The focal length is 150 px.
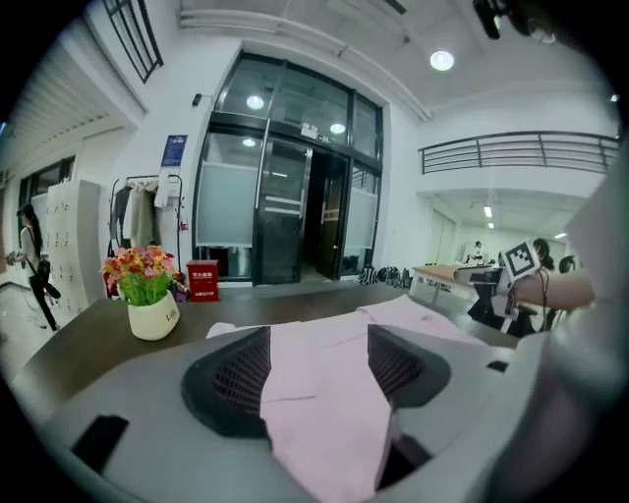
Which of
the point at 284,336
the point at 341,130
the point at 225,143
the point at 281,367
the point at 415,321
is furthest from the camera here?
the point at 341,130

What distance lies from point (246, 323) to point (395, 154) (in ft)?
13.038

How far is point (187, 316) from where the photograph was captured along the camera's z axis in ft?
0.988

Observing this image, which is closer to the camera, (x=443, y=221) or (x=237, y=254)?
(x=237, y=254)

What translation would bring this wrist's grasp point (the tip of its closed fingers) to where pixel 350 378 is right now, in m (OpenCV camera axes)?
(0.048, 0.159, 0.096)

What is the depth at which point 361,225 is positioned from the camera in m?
3.160

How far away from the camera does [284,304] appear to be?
0.467 metres

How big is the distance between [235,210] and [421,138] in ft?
16.541

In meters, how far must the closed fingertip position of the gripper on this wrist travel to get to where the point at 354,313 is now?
0.341

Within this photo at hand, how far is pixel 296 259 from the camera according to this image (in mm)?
2601

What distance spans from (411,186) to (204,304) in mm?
4310

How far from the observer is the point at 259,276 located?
2.356 meters

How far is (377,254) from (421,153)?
125.31 inches

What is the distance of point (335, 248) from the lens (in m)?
2.934

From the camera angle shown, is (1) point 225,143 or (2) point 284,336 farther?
(1) point 225,143

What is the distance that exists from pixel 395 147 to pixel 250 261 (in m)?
3.903

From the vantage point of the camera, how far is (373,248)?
3.328m

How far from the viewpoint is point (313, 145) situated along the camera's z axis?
2283mm

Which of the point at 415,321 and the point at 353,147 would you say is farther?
the point at 353,147

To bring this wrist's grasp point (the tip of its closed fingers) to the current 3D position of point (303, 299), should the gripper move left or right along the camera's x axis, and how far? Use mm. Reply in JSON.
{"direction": "left", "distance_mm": 59}

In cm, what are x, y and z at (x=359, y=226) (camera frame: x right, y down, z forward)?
(91.0, -60.2, 314.2)

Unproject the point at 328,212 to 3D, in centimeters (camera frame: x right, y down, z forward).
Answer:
(24.5, -89.4, 313.2)

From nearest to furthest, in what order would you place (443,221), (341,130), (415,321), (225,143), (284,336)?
(284,336) < (415,321) < (225,143) < (341,130) < (443,221)

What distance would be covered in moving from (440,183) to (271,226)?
3890 millimetres

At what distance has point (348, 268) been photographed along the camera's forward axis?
3371 millimetres

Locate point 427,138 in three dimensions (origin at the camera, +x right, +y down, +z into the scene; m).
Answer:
(3.017, -3.205, 2.907)

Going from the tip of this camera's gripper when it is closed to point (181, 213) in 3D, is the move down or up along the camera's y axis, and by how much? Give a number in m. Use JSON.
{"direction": "up", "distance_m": 0.513}
